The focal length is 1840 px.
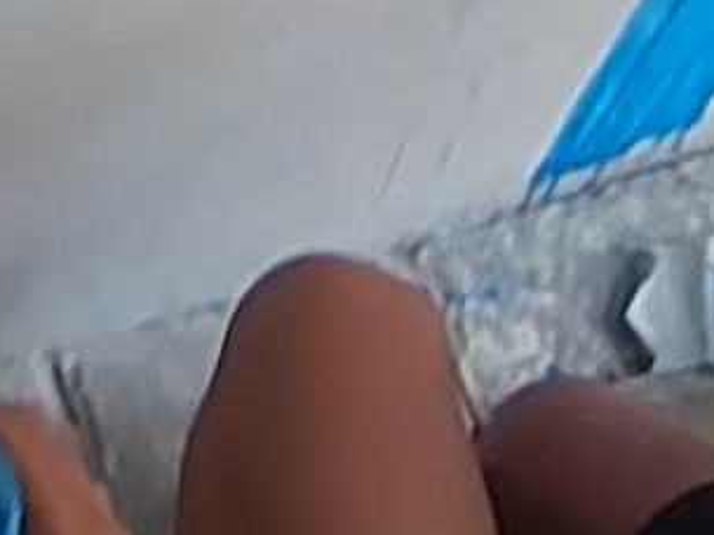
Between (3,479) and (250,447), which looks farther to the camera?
(250,447)

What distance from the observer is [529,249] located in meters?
1.092

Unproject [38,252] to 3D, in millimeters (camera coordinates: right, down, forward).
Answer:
(-162, -8, 933)

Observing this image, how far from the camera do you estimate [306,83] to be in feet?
2.694

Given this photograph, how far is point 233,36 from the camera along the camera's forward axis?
2.467 ft

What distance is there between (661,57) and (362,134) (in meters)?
0.160

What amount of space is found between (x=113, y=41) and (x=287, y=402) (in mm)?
186

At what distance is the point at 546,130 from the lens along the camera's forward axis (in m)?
1.009

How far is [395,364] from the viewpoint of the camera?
0.801 metres

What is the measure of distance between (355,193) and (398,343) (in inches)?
7.62

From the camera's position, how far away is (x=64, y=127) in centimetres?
77.5

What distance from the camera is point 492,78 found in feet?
2.972

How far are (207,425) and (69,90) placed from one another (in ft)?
0.577

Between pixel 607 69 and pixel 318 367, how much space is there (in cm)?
24.1

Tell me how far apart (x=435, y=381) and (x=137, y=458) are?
27.2cm

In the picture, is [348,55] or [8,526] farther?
[348,55]

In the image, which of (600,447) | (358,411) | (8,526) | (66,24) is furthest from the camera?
(600,447)

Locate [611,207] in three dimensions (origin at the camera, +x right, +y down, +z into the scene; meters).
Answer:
(0.148, -0.035, 1.107)

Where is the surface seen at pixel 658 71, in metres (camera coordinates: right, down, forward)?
(0.154, -0.101, 0.969)

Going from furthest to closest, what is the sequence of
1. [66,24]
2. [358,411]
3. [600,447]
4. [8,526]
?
[600,447] > [358,411] > [66,24] > [8,526]

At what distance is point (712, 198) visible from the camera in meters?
1.121

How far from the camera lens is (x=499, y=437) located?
1.006m

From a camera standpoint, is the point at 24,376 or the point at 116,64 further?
the point at 24,376
